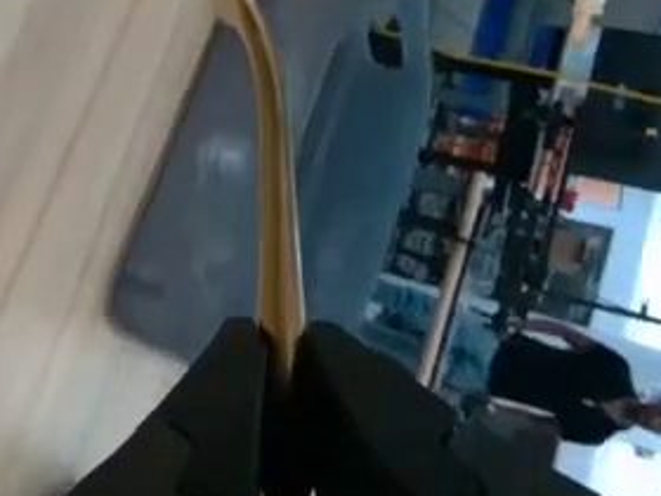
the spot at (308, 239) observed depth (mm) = 474
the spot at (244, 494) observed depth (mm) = 61
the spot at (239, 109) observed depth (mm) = 324
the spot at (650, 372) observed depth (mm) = 3596
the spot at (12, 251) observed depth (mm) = 236
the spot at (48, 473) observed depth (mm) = 298
